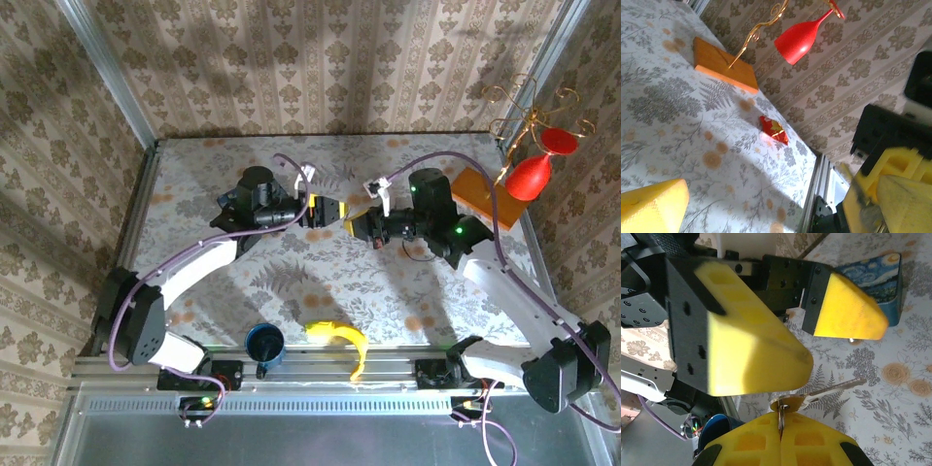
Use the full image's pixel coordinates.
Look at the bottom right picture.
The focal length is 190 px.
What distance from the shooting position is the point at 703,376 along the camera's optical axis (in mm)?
74

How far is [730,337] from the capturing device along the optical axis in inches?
2.42

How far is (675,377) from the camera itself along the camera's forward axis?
1.407 feet

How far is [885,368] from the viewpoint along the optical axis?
13.38 inches

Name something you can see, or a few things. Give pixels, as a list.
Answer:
- key [832, 388]

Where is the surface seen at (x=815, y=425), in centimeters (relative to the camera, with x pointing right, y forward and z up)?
(1.5, 7.5, -3.0)

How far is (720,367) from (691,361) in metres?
0.021

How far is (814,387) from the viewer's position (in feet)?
1.309

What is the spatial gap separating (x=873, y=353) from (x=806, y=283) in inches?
10.35

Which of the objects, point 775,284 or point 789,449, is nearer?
point 789,449

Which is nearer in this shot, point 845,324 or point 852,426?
point 845,324

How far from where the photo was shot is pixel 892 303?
32.1 cm

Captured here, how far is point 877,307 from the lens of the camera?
0.493 feet

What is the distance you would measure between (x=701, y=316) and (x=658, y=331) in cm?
71.9

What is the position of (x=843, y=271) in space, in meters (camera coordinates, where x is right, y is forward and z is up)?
(0.147, 0.420, 0.174)

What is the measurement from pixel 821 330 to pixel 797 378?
0.115m

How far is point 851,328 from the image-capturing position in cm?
15.7
